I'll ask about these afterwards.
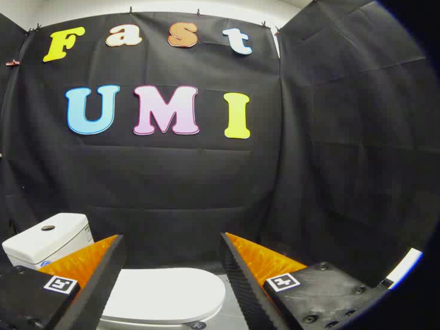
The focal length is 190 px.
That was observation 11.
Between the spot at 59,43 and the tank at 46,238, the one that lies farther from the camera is the spot at 59,43.
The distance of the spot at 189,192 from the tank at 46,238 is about 29 inches.
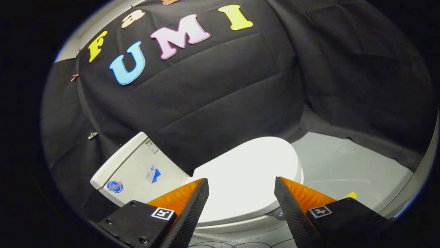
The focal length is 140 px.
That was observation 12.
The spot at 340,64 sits 18 inches from the camera.
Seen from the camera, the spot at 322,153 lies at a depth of 20 inches.
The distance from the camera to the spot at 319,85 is 27 inches.
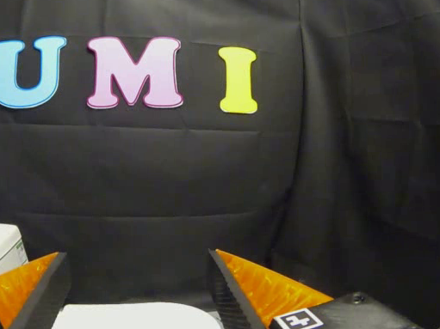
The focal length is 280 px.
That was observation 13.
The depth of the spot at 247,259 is 46 inches.
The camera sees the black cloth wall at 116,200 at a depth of 36 inches.
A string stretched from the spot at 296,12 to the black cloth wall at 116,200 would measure 48 inches.
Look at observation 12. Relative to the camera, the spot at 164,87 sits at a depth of 31 inches.
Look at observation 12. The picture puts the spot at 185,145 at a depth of 35 inches.
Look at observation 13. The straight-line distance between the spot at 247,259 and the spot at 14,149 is 42 inches.
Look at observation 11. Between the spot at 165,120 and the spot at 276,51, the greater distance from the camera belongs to the spot at 276,51.
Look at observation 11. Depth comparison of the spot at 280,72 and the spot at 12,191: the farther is the spot at 280,72.
